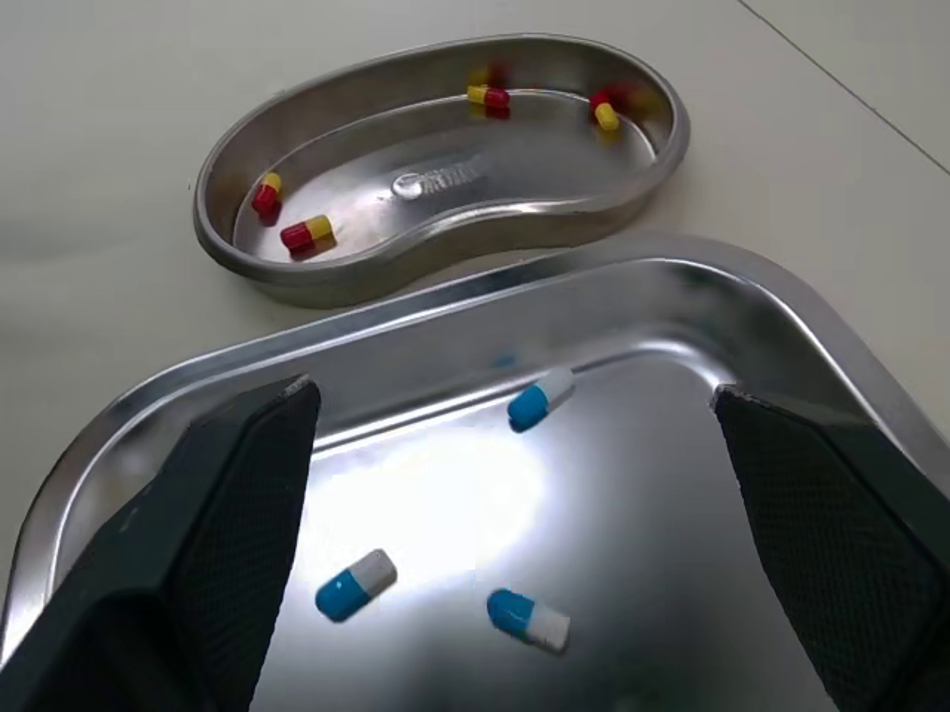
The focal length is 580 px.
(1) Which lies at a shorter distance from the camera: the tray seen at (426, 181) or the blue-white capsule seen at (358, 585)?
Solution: The blue-white capsule
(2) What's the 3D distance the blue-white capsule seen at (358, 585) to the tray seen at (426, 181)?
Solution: 0.161 m
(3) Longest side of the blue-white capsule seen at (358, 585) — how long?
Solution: 0.021 m
